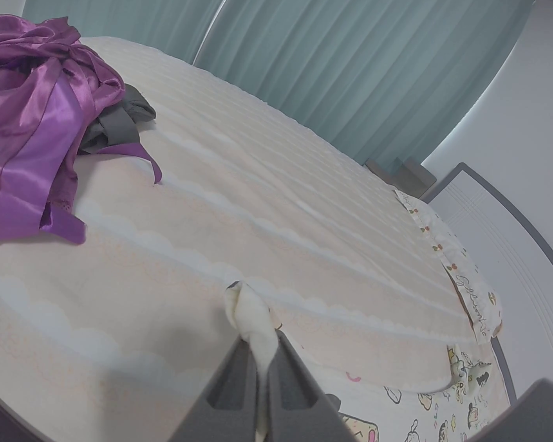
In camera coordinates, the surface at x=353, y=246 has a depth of 0.293 m.
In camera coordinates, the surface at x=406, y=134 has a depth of 1.231 m.
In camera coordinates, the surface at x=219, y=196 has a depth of 0.201 m.
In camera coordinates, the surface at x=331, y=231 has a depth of 0.285 m.
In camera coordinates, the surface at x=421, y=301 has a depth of 0.315 m.
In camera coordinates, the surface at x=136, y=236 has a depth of 0.121 m.
